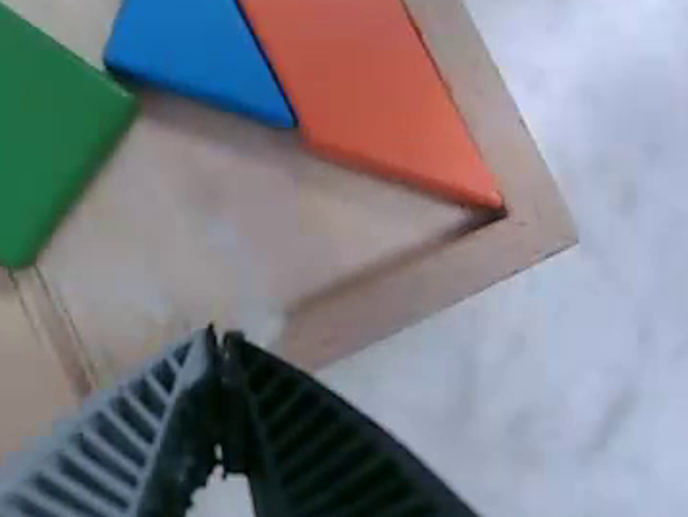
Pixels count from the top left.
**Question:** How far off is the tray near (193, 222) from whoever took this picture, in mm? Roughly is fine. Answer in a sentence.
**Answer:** The camera's distance to the tray near (193, 222) comes out to 141 mm.

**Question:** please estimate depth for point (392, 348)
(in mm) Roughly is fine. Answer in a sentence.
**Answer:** Seen from the camera, point (392, 348) lies at a depth of 147 mm.

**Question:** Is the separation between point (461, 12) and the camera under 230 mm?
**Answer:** Yes

